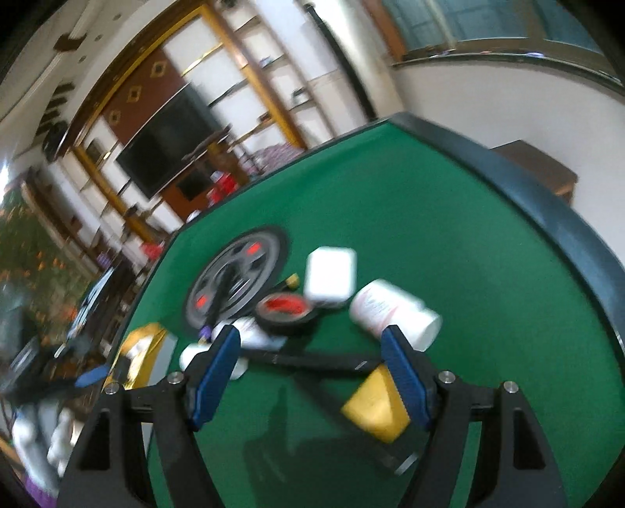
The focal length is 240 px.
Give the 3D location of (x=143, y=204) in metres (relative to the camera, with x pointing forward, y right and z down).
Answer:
(2.283, -1.989, -0.694)

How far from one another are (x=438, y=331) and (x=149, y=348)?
1.116 ft

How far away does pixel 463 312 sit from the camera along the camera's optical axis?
0.154 meters

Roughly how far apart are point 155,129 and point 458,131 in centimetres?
251.5

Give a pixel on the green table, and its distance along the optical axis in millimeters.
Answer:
(469, 234), 197 millimeters

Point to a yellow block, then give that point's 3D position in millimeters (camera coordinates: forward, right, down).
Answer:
(375,406), at (109, 34, 77)

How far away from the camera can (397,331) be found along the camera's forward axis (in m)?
0.101

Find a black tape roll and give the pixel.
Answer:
[285,309]

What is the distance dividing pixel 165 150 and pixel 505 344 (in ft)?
8.541

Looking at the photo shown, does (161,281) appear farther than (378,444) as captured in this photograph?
Yes

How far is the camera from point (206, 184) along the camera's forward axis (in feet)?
7.300

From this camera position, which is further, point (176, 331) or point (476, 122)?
point (476, 122)

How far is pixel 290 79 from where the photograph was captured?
5.382 ft

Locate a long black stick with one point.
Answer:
[313,358]

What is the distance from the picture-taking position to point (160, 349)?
0.914ft

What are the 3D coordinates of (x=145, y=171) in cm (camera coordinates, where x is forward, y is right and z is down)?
(195.1, -174.3, -96.0)

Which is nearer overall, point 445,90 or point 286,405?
point 286,405

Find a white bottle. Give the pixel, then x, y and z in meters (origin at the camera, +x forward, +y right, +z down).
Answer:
[395, 313], at (0.151, 0.056, 0.033)

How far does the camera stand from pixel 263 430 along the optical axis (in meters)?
0.163

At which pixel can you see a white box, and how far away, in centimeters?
(330, 275), 20.5 centimeters

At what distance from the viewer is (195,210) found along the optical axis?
7.889 feet

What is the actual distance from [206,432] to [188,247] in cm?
52.2

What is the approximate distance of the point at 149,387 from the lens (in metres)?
0.065
